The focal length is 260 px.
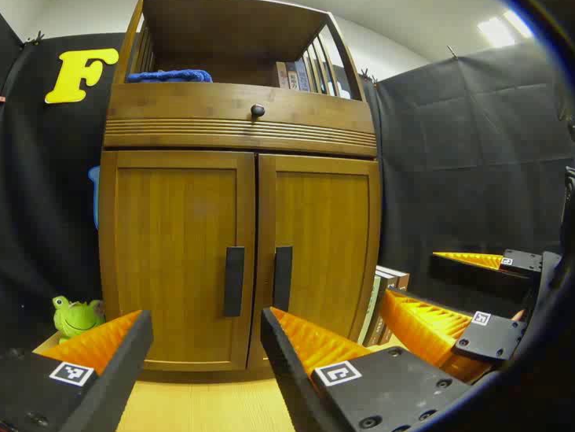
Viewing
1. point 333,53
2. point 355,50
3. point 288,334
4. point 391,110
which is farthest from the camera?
point 355,50

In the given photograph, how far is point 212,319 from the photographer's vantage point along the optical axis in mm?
434

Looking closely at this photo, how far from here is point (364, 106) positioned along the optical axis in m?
0.531

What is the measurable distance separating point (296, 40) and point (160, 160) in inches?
29.30

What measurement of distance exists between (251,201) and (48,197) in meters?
0.789

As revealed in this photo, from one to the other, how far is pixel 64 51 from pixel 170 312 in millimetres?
1276

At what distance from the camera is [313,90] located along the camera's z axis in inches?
29.61

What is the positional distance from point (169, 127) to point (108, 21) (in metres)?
1.136

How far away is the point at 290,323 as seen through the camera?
13.5cm

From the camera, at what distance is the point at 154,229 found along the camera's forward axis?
38.7cm

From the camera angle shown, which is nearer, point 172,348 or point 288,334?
point 288,334

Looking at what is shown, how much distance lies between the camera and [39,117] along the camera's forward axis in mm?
531

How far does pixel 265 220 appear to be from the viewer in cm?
45.3

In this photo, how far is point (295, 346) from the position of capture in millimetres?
109

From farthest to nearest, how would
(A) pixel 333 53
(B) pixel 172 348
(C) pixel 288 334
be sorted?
(A) pixel 333 53, (B) pixel 172 348, (C) pixel 288 334

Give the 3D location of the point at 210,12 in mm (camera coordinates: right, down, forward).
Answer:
(-166, -707, 507)

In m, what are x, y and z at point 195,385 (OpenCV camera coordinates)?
(-0.173, 0.480, 0.460)

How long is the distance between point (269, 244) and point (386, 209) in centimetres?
105.2

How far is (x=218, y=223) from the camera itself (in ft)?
1.403

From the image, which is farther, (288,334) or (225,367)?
(225,367)

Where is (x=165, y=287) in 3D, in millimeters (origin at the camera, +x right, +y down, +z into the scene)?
(-210, 153, 399)

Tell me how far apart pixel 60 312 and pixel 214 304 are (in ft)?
1.298

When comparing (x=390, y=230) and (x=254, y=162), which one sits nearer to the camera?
(x=254, y=162)
